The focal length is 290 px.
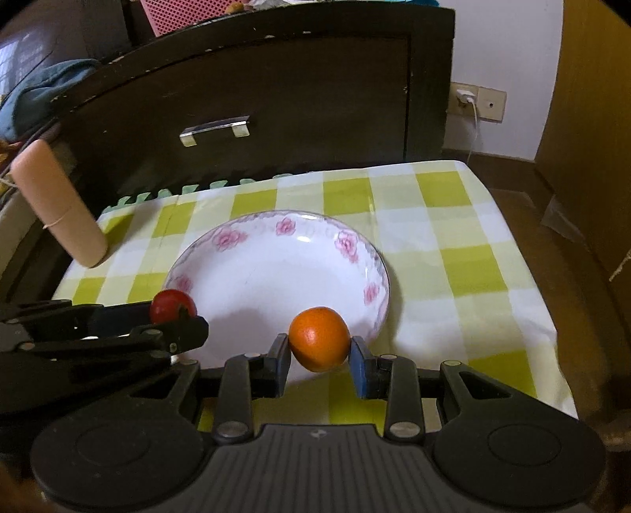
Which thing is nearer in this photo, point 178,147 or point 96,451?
point 96,451

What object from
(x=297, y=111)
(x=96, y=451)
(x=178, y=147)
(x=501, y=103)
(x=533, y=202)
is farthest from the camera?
(x=533, y=202)

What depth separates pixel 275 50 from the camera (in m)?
0.24

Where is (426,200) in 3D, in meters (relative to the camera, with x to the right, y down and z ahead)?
(0.121, -0.082, 0.301)

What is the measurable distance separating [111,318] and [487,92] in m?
0.83

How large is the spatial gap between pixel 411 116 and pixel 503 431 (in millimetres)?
325

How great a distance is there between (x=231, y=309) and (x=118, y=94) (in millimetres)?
318

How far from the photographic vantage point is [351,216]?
30.4 centimetres

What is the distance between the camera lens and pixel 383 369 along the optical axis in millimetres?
99

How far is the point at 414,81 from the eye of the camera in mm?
252

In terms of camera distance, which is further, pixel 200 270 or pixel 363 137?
pixel 363 137

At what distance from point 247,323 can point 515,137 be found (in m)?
0.83

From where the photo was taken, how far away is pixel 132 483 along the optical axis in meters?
0.04

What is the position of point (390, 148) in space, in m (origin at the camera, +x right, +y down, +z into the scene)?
(0.089, -0.152, 0.324)

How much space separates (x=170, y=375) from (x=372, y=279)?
178 mm

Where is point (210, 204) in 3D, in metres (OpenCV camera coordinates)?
(-0.135, -0.090, 0.352)

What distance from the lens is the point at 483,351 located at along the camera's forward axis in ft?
0.66

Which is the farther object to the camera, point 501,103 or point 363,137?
point 501,103

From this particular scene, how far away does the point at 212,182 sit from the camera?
1.240 ft

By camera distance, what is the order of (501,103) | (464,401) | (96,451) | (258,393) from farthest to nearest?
(501,103), (258,393), (464,401), (96,451)

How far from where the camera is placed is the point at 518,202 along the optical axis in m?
0.71

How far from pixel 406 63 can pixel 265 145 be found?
192mm

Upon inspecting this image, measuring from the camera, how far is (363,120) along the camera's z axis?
29.9cm
